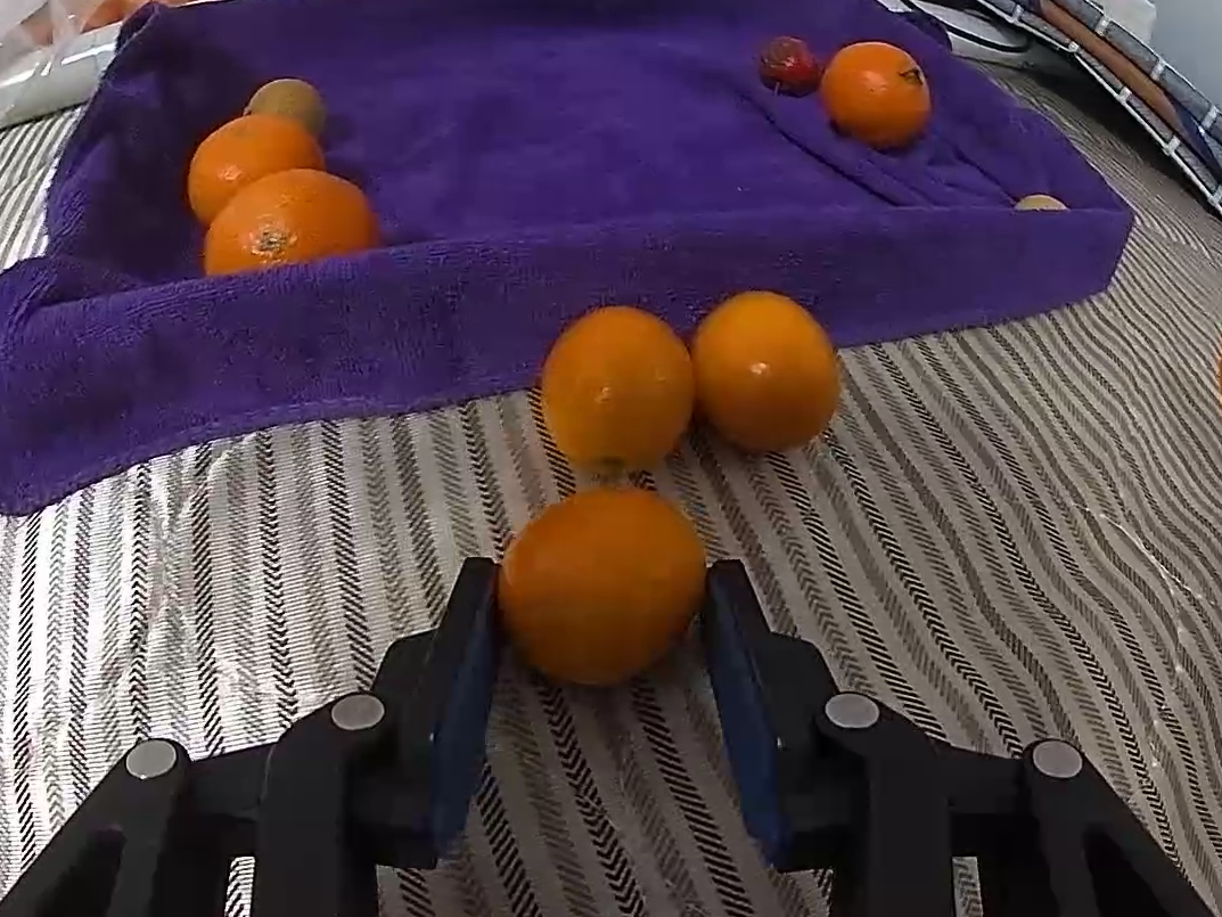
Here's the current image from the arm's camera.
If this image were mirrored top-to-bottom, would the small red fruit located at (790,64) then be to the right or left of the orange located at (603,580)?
right

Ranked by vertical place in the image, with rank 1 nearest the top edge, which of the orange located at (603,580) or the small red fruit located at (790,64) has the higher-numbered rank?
the orange

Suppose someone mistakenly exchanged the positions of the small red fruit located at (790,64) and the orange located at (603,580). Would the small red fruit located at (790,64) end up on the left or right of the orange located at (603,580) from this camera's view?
left

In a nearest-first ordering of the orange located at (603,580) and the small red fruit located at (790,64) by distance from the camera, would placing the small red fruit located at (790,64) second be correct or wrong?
correct

